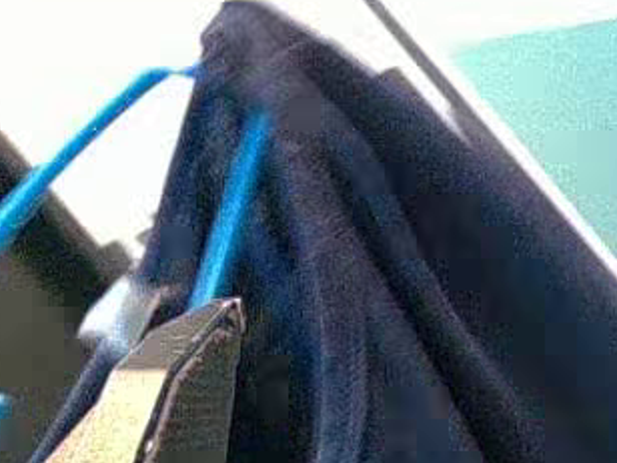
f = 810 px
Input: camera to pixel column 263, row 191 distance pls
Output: I'd say 8.4 inches.
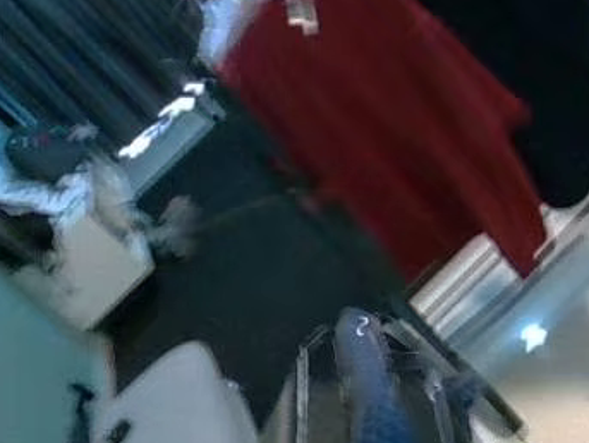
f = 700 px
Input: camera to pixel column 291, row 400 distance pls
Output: I'd say 3.3 inches.
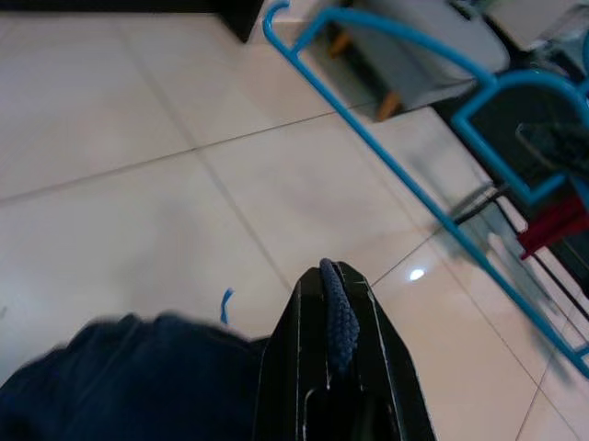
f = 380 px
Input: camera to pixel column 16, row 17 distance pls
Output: I'd say 33.5 inches.
